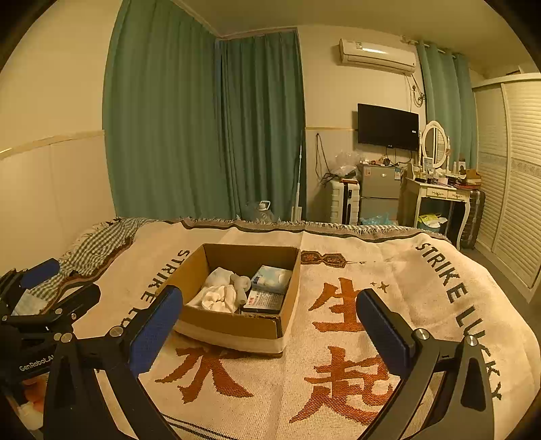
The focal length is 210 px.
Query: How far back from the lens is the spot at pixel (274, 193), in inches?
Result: 92.0 inches
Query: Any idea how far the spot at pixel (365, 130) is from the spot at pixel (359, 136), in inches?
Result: 3.7 inches
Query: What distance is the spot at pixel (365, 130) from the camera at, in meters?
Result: 1.814 meters
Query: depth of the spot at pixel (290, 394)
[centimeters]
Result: 21.5 centimeters
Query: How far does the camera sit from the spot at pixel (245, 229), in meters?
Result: 0.718 meters
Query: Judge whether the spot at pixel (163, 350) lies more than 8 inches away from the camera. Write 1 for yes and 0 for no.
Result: 1
